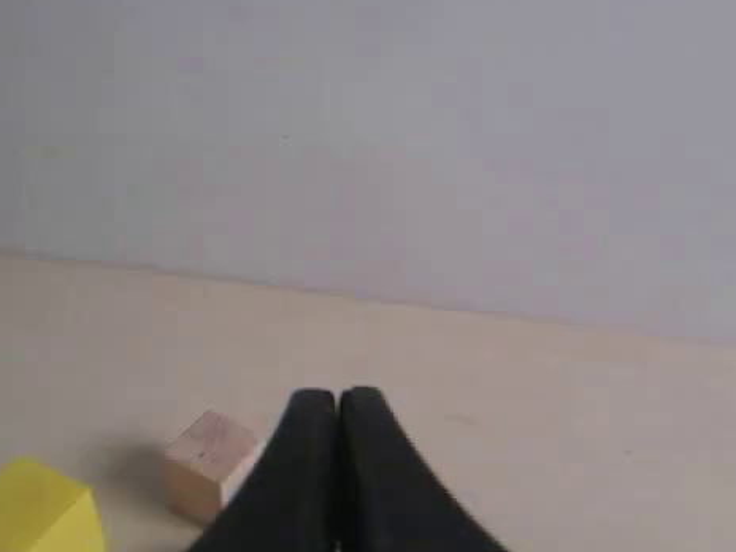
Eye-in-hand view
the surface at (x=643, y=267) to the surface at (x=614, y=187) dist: 80 mm
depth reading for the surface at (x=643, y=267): 670 mm
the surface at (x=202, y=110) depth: 664 mm
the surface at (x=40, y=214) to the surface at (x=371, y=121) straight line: 365 mm
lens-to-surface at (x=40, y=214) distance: 773 mm
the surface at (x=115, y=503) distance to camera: 547 mm
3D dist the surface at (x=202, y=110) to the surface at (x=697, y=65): 389 mm
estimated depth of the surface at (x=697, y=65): 563 mm
